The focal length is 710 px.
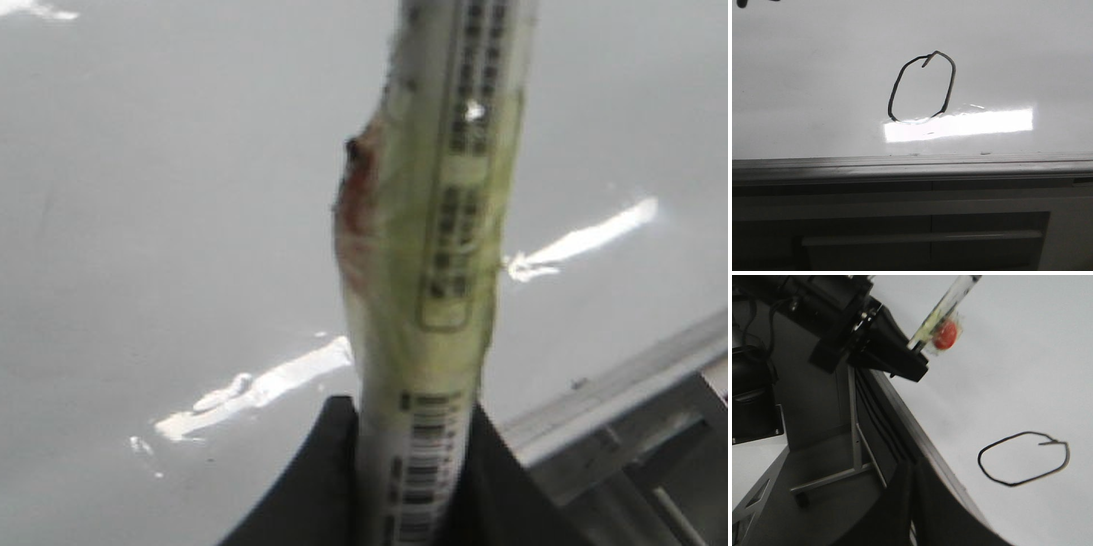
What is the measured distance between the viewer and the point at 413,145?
0.073 m

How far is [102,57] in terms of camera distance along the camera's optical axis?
0.228 metres

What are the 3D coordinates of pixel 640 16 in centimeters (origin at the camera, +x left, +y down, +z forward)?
(-12.8, -11.9, 32.4)

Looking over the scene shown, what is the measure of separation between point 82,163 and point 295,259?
0.244 feet

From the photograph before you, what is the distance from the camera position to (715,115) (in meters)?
0.346

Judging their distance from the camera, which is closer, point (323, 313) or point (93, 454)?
point (93, 454)

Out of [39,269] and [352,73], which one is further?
[352,73]

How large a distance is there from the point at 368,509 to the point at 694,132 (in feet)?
1.015

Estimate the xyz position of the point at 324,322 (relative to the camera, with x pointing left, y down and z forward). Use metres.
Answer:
(0.014, 0.018, 0.259)

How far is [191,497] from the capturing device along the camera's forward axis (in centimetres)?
23.9

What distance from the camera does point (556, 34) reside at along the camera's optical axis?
30.4 centimetres

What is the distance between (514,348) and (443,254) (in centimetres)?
22.5

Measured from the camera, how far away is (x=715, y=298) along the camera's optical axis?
345 millimetres

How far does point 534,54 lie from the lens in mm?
299

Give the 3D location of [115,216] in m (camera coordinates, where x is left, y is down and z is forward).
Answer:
(0.077, -0.018, 0.229)

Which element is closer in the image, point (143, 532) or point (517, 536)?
point (517, 536)

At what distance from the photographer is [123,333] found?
0.757 feet

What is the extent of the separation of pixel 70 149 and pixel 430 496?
177mm

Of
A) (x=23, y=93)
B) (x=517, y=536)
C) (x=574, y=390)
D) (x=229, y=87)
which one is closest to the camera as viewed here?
(x=517, y=536)

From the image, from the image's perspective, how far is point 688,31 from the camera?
1.106 feet

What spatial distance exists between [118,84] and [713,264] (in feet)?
0.915

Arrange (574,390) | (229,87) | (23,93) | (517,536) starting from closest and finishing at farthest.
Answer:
(517,536), (23,93), (229,87), (574,390)

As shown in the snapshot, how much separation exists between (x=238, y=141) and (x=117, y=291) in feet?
0.207
